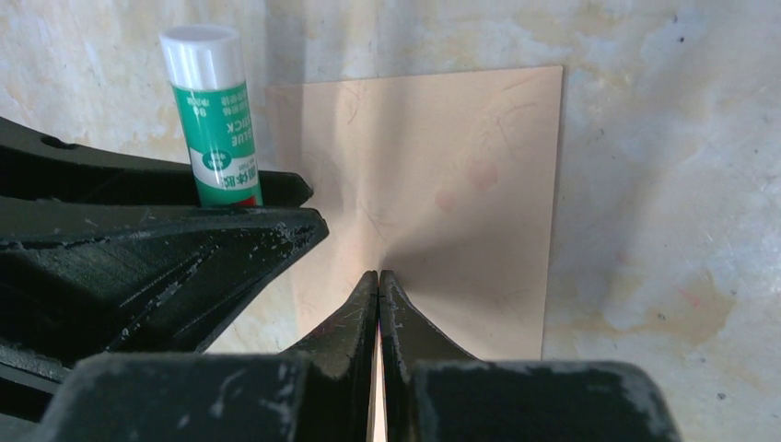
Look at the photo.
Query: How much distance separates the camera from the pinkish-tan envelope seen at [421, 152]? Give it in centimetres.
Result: 12.7 centimetres.
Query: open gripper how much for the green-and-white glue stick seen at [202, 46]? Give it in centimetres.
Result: 1.8 centimetres.
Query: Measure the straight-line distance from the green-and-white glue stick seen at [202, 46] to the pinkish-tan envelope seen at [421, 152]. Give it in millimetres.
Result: 67 millimetres.
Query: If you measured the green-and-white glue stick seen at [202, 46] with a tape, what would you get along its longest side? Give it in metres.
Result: 0.051 metres.
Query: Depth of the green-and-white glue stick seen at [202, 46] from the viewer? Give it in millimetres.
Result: 98 millimetres.
